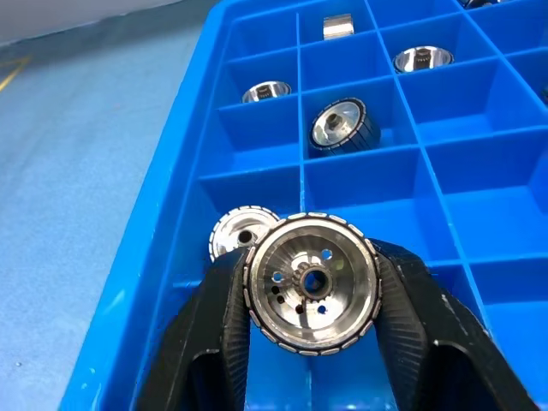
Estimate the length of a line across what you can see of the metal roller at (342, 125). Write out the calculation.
Real span ~ 3.4 cm
Edge pixels: (310, 131), (372, 121)
Span in the image = sqrt((372 - 310)**2 + (131 - 121)**2) = 63 px
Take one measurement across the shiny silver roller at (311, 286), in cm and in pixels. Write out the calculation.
Real span ~ 3.8 cm
Edge pixels: (309, 213), (314, 354)
Span in the image = sqrt((314 - 309)**2 + (354 - 213)**2) = 141 px
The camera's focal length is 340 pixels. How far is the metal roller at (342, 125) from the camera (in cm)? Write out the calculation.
Distance from the camera = focal length * real span / span in the image = 340 * 3.4 / 63 = 18.3 cm
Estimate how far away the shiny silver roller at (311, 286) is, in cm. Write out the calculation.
Distance from the camera = focal length * real span / span in the image = 340 * 3.8 / 141 = 9.2 cm
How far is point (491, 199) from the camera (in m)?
0.16
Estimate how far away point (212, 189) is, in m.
0.17
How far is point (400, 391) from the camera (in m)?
0.07
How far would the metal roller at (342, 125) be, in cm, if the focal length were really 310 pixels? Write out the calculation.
Distance from the camera = focal length * real span / span in the image = 310 * 3.4 / 63 = 16.7 cm
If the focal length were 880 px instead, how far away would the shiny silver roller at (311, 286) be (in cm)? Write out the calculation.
Distance from the camera = focal length * real span / span in the image = 880 * 3.8 / 141 = 23.7 cm
